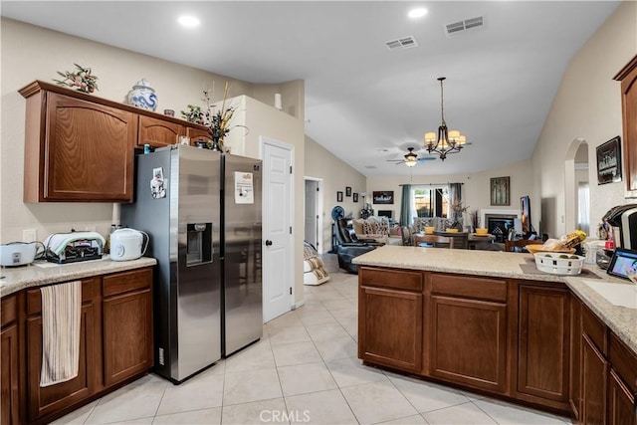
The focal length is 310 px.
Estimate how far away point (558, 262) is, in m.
1.860
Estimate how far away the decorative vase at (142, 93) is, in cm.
268.9
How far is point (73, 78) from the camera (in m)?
2.324
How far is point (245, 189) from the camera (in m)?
2.734
